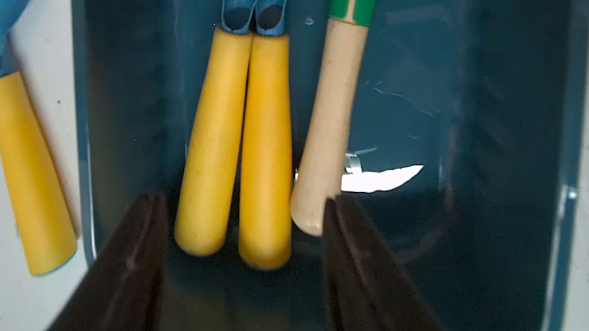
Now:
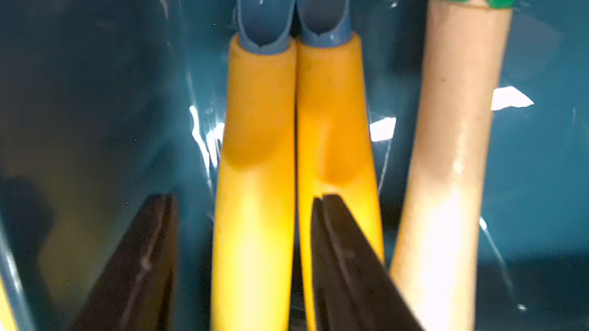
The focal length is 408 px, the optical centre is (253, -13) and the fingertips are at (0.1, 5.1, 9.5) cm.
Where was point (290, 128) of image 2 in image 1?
[244, 85]
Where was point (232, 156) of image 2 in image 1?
[207, 97]
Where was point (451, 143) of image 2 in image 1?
[331, 99]
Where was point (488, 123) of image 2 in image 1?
[352, 90]
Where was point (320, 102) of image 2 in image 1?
[262, 70]
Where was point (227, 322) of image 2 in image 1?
[191, 212]
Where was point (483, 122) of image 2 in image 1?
[350, 88]
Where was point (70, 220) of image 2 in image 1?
[99, 135]
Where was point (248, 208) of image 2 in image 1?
[213, 130]
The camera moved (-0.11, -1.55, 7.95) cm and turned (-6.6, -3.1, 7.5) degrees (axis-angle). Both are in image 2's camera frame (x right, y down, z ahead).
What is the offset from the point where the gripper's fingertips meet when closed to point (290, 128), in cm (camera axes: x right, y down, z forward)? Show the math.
Match in image 1: (244, 85)
Lens distortion: small
Corrected for the turn = (244, 85) rotated by (6.6, 3.1, -7.5) degrees = (276, 36)
Shift in y = 36 − 128 = -92 px
Pixels from centre = 36 − (-13) = 49 px
Depth = (focal length × move down − pixels from centre × move ahead) / shift = (408 × (-1.55) − 49 × 7.95) / (-92) = (-632.4 − 389.55) / (-92) = -1021.95 / (-92) = 11.1 cm
Right of the camera ≈ 1.0 cm
Down from the camera ≈ 3.6 cm
From the fingertips = (right, down, depth) − fingertips = (1.0, 3.6, 11.1) − (0.1, 5.1, 9.5) = (0.9, -1.5, 1.6) cm
Between the fingers? no
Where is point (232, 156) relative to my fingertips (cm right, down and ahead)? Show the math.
Match in image 1: (207, 97)
Lens distortion: small
Corrected for the turn = (207, 97) rotated by (6.6, 3.1, -7.5) degrees = (241, 51)
Shift in y = 51 − 156 = -105 px
Pixels from centre = 51 − (-13) = 64 px
Depth = (focal length × move down − pixels from centre × move ahead) / shift = (408 × (-1.55) − 64 × 7.95) / (-105) = (-632.4 − 508.8) / (-105) = -1141.2 / (-105) = 10.9 cm
Right of the camera ≈ -0.6 cm
Down from the camera ≈ 4.2 cm
From the fingertips = (right, down, depth) − fingertips = (-0.6, 4.2, 10.9) − (0.1, 5.1, 9.5) = (-0.7, -0.9, 1.4) cm
Between the fingers? no
